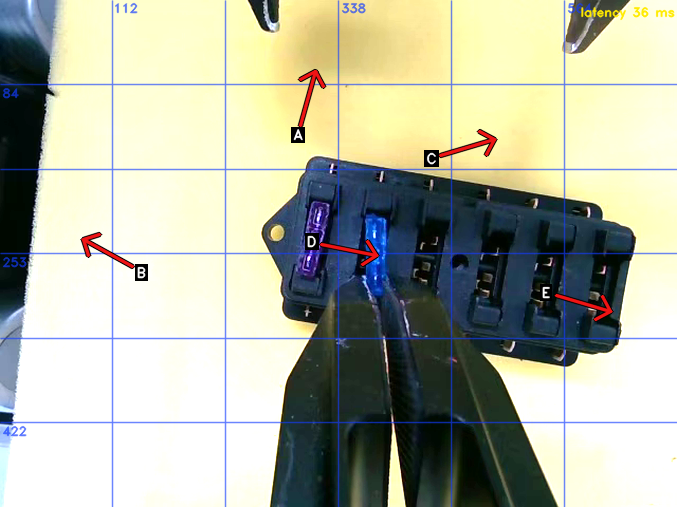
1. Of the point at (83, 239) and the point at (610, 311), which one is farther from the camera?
The point at (83, 239).
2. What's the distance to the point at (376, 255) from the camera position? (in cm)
Roughly 10.5 cm.
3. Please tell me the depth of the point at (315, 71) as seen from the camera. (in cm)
Roughly 12.9 cm.
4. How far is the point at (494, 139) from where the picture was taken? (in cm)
Roughly 13.0 cm.
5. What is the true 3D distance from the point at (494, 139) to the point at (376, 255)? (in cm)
Roughly 6.0 cm.
